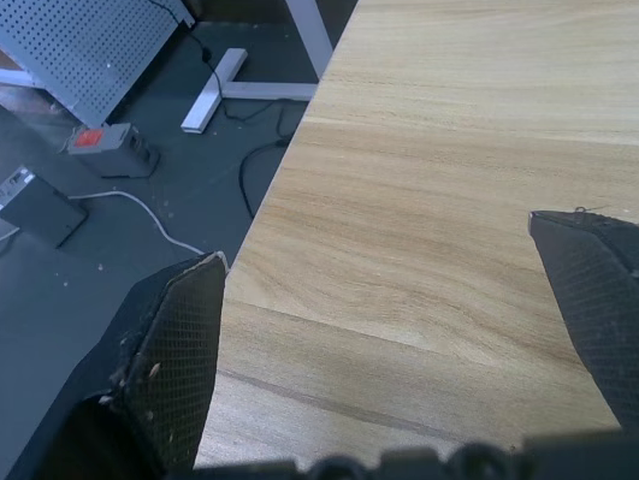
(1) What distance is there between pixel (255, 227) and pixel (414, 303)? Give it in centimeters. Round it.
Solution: Around 7 centimeters.
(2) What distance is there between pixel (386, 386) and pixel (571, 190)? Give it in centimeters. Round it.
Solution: Around 9 centimeters.
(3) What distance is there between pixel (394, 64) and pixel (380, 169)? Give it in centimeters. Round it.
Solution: Around 7 centimeters.
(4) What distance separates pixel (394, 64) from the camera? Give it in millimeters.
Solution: Around 227 millimeters.
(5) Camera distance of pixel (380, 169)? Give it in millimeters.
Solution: Around 192 millimeters.
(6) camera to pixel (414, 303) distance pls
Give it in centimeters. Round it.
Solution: Around 15 centimeters.
